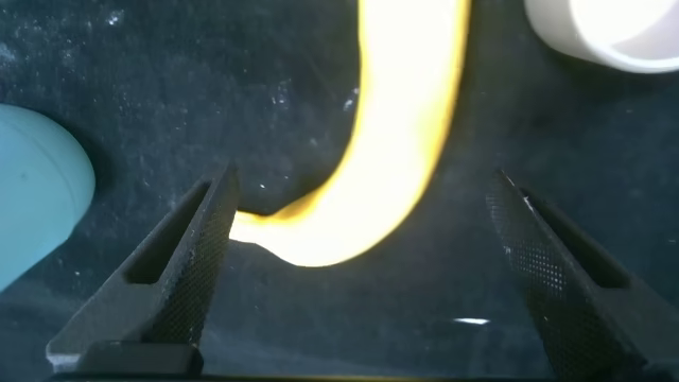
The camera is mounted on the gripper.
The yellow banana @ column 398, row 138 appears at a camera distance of 11.5 centimetres.
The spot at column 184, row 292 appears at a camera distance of 8.2 centimetres.
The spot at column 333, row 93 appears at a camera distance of 13.9 centimetres.
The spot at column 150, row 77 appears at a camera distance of 14.2 centimetres.
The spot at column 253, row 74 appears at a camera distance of 13.7 centimetres.
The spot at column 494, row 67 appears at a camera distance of 13.0 centimetres.
